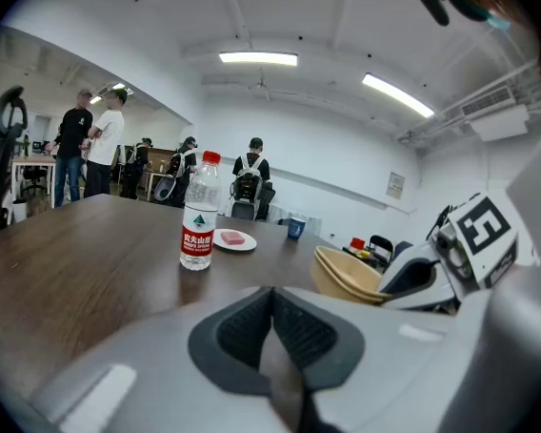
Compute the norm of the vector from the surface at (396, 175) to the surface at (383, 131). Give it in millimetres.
1188 millimetres

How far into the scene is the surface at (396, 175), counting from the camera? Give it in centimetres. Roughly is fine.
288 centimetres

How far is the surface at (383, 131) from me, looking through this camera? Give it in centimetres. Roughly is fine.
279 centimetres

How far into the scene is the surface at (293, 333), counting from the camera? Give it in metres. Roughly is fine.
0.08 metres

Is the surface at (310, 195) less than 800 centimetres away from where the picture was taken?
Yep

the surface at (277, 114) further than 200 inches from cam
Nope

